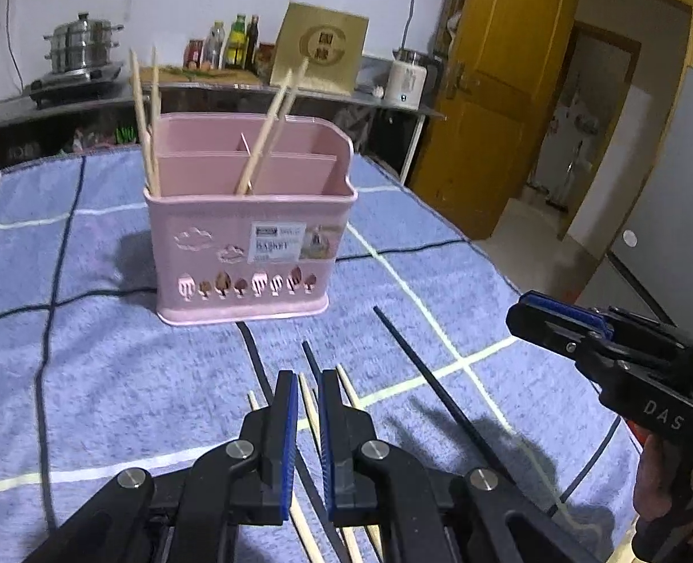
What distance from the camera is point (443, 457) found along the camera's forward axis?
0.22 m

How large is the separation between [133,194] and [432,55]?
1796 millimetres

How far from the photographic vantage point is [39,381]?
0.17 m

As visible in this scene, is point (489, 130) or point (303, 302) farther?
point (489, 130)

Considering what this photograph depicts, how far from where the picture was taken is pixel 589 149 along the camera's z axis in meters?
3.13

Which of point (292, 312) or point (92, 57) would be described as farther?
point (92, 57)

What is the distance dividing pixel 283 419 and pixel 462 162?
1783 millimetres

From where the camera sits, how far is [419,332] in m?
0.31

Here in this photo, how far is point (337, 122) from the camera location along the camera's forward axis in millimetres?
1481

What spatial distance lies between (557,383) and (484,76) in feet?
5.07

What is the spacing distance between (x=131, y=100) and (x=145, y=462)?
1062 mm

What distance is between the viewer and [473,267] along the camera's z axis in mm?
421

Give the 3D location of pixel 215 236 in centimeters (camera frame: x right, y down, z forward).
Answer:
(-8.6, -3.0, 22.0)

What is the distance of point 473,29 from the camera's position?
1.16 meters

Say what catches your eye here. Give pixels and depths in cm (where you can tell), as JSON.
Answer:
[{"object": "blue checked cloth", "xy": [0, 375]}, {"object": "loose chopsticks", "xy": [316, 422]}, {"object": "pink utensil basket", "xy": [249, 228], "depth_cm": 22.5}]

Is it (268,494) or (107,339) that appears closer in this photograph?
(268,494)

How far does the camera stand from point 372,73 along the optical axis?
1.33 m

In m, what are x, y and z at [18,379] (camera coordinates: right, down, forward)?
(-0.231, 0.070, 0.160)
